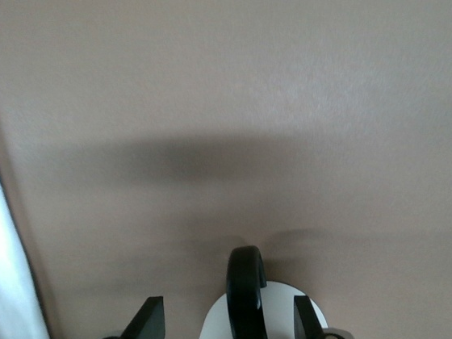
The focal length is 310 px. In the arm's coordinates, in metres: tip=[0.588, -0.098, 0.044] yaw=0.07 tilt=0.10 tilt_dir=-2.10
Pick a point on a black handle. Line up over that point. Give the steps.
Black handle: pixel (245, 272)
Spot straight below the gripper: (228, 308)
Error right in the picture ≈ 0.011 m
Error up in the picture ≈ 0.026 m
Picture right, in the arm's axes = (cos(yaw), sin(yaw)) = (cos(0.07), sin(0.07)) = (0.998, 0.070)
Picture up, in the arm's axes = (-sin(yaw), cos(yaw)) = (-0.070, 0.998)
Move = error right × picture right + error up × picture up = 0.011 × (0.998, 0.070) + 0.026 × (-0.070, 0.998) = (0.009, 0.027) m
Target = tip + move = (0.588, -0.098) + (0.009, 0.027) = (0.597, -0.071) m
Distance to move = √(0.009² + 0.027²) = 0.028 m
Lined up before moving (within 0.02 m)? 0.028 ≥ 0.02, so no
